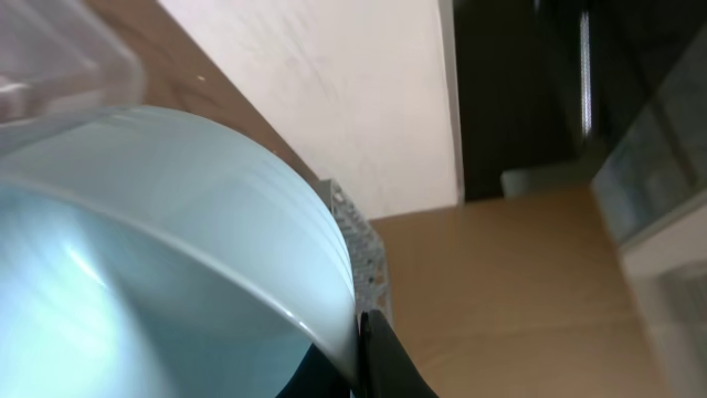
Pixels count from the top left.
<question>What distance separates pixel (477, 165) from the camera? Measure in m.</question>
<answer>~1.154 m</answer>
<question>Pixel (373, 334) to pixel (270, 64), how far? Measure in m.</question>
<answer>~0.580 m</answer>
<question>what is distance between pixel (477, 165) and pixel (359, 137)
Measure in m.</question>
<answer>~0.522 m</answer>
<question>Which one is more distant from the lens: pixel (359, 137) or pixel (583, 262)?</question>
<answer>pixel (583, 262)</answer>
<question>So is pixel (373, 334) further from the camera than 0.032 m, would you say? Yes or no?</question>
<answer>yes</answer>
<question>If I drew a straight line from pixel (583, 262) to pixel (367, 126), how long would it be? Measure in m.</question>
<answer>~0.769 m</answer>
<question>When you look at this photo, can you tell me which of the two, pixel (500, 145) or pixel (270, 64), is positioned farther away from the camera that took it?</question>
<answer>pixel (500, 145)</answer>
